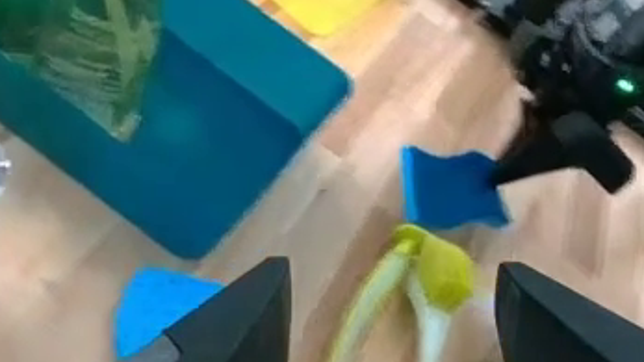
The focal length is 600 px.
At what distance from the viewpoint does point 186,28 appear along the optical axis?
0.50 metres

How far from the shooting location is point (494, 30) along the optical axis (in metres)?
0.77

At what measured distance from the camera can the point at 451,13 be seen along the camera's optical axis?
2.445 ft

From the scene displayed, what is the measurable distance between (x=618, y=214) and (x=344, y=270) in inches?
14.59

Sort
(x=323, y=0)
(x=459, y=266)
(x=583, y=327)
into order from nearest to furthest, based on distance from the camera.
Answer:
(x=583, y=327)
(x=459, y=266)
(x=323, y=0)

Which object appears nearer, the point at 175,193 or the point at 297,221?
the point at 175,193

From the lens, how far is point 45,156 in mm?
393

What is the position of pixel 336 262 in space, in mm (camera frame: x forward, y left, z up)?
(444, -11, -60)

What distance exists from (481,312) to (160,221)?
261 mm

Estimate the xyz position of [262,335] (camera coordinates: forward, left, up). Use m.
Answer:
(0.080, 0.008, -0.020)

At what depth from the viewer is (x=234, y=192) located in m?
0.44

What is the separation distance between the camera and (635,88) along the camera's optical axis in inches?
17.13

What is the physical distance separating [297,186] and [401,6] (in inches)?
12.98

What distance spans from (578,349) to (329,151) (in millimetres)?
438

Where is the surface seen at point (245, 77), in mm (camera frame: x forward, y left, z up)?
(503, 62, 86)

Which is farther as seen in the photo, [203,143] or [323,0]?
[323,0]

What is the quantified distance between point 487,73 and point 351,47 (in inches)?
7.29

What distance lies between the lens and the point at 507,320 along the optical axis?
99 millimetres

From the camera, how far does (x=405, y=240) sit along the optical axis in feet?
1.50

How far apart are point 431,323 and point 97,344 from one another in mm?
212

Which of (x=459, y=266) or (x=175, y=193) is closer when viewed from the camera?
(x=175, y=193)

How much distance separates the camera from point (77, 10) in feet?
1.06

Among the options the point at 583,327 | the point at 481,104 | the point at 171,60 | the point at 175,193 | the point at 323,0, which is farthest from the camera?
the point at 481,104
